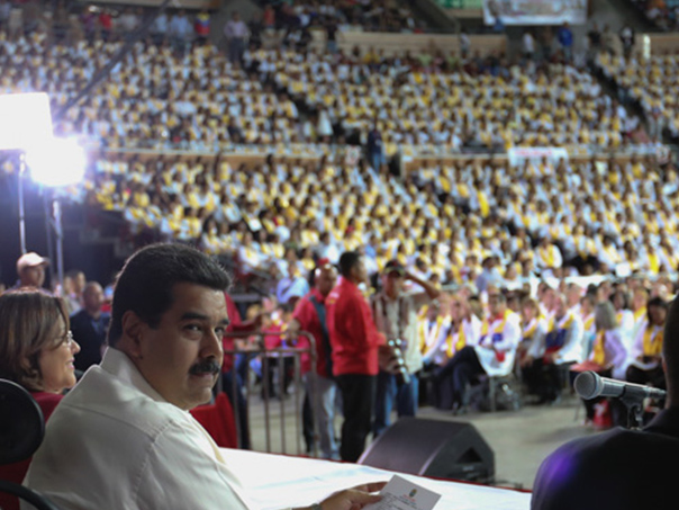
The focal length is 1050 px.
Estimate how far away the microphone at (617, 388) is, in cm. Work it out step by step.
Edge pixels: (574, 390), (665, 390)
True size across the view: about 18.2 cm
Apparent size = 665 - 574 = 91 px
Depth = focal length * true size / apparent size = 1050 * 18.2 / 91 = 210.0 cm
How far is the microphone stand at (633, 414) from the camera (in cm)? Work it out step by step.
Edge pixels: (631, 396), (631, 428)
True size across the view: about 6.9 cm
Apparent size = 428 - 396 = 32 px
Depth = focal length * true size / apparent size = 1050 * 6.9 / 32 = 226.4 cm
